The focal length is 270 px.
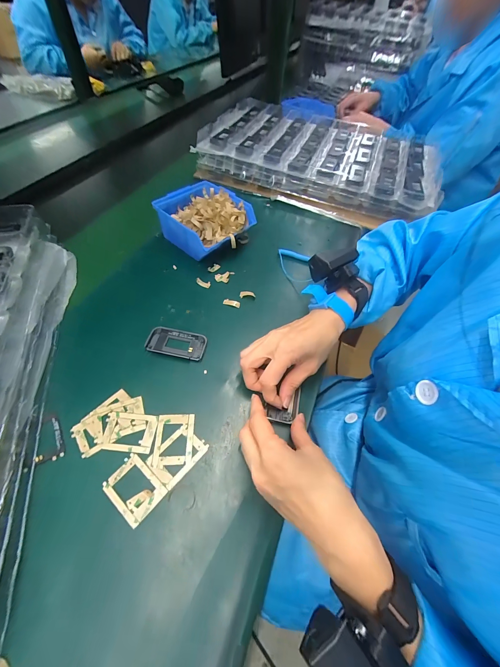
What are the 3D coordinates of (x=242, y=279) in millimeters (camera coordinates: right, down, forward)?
(-12, -89, 443)

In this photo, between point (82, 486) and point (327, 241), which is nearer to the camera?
point (82, 486)

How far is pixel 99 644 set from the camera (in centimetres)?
20.2

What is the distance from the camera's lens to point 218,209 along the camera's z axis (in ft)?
1.485

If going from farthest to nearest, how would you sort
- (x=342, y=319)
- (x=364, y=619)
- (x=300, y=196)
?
1. (x=300, y=196)
2. (x=342, y=319)
3. (x=364, y=619)

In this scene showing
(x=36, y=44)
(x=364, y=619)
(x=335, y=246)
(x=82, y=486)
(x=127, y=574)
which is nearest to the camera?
(x=364, y=619)

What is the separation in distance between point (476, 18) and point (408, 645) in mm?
1112

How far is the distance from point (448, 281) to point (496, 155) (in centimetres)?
70.7

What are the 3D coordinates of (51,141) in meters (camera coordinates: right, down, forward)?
(-0.770, -0.746, 1.047)

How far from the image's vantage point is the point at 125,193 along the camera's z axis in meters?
1.028

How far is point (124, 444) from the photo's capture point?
0.285 m

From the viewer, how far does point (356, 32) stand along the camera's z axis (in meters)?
1.041

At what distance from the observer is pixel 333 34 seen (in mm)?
1116

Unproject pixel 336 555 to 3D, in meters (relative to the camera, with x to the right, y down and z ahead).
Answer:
(0.065, 0.167, 0.202)

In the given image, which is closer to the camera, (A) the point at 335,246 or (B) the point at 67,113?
(A) the point at 335,246

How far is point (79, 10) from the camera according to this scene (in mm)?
1222

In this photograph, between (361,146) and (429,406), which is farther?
(361,146)

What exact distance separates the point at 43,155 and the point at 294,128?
3.348ft

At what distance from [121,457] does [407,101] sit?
118.7cm

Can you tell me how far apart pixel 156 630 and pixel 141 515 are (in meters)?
0.079

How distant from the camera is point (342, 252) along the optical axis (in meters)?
0.342

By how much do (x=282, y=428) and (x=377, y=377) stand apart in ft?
0.521

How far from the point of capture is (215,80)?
1452mm
